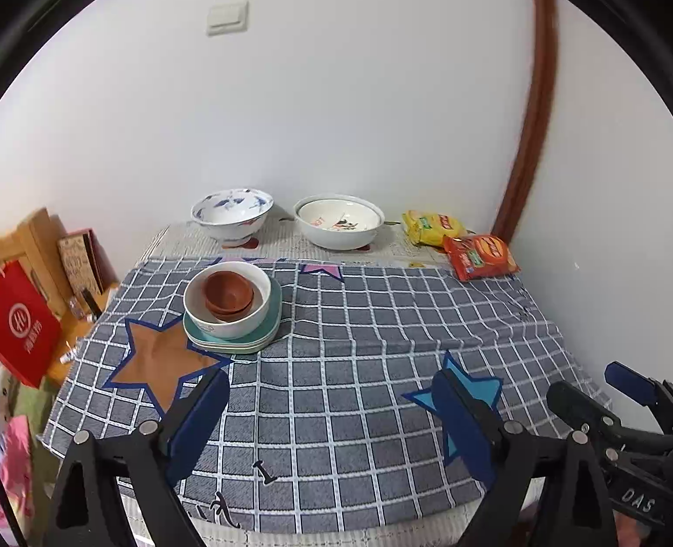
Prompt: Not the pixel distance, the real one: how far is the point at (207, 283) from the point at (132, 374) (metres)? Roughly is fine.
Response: 0.18 m

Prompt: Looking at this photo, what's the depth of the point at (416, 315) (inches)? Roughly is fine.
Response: 17 in

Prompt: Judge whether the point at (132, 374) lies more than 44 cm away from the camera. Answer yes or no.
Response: no

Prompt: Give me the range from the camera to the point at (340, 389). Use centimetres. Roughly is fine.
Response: 32 cm

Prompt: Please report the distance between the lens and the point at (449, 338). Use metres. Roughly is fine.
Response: 0.40 m

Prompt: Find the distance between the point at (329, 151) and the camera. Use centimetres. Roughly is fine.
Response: 60 cm

